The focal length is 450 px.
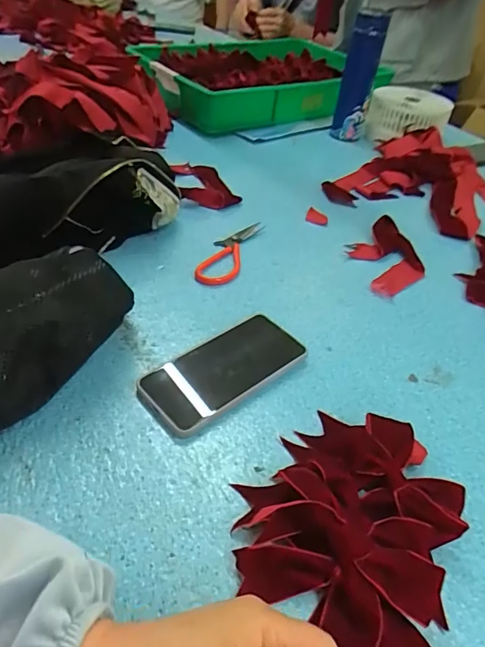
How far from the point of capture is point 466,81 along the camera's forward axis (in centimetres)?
240.0

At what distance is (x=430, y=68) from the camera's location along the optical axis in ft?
3.630

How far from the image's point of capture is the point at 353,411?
0.429 m

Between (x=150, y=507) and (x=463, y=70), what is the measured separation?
1.278 meters

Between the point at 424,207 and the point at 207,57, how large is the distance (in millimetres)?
637

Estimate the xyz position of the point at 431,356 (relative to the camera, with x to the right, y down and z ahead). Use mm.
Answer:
(205, 36, 495)

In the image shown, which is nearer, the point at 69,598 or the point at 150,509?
the point at 69,598

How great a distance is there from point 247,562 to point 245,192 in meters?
0.571

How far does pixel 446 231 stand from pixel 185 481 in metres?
0.552

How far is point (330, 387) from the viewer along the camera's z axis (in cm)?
44.9

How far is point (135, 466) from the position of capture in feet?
1.201

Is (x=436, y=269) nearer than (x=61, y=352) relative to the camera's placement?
No

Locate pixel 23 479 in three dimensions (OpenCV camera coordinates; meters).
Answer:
(-0.171, 0.122, 0.349)

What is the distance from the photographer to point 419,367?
0.481m

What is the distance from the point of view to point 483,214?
74.0 centimetres

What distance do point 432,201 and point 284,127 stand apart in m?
0.360

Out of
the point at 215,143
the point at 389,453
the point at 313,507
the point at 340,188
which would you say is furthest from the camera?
the point at 215,143

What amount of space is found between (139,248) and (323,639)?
487 millimetres

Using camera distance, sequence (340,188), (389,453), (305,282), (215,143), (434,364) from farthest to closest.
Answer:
(215,143)
(340,188)
(305,282)
(434,364)
(389,453)

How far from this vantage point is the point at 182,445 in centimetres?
38.6

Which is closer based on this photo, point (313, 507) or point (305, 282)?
point (313, 507)

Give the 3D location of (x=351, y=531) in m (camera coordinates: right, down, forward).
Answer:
(0.073, 0.140, 0.303)

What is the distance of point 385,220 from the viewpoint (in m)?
0.671
